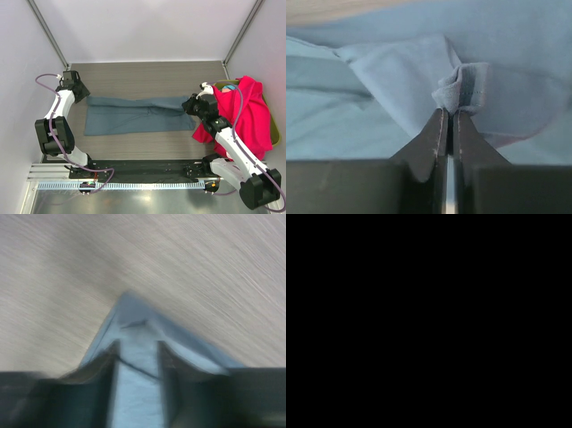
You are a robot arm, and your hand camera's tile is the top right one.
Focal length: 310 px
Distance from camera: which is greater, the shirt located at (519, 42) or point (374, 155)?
Point (374, 155)

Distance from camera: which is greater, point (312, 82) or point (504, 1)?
Point (312, 82)

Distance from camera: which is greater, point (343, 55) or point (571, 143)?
Point (343, 55)

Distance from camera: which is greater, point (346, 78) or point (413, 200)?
Point (346, 78)

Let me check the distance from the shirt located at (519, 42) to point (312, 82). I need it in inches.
11.5 inches

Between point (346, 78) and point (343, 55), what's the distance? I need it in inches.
1.3 inches

